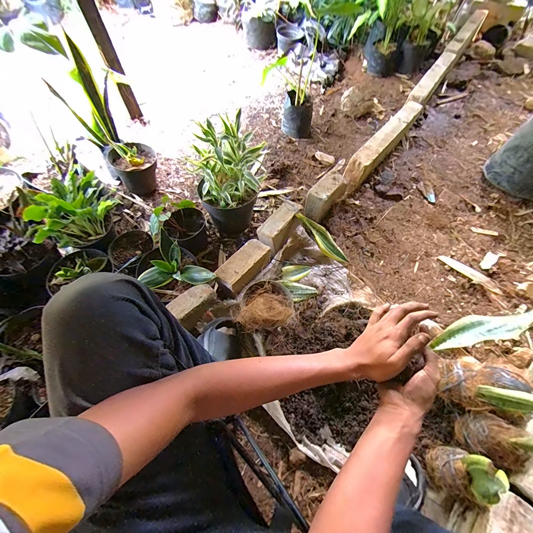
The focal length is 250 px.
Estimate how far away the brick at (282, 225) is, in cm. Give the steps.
Edges: (298, 204), (264, 244)
True size ≈ 18.8 cm
Size in pixels = √((298 − 264)² + (244 − 204)²) = 52 px
Depth = focal length × true size ÷ size in pixels = 250 × 18.8 ÷ 52 = 90.4 cm
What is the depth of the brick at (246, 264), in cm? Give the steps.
Edges: (220, 285), (262, 243)
True size ≈ 19.0 cm
Size in pixels = √((262 − 220)² + (285 − 243)²) = 59 px
Depth = focal length × true size ÷ size in pixels = 250 × 19.0 ÷ 59 = 80.5 cm
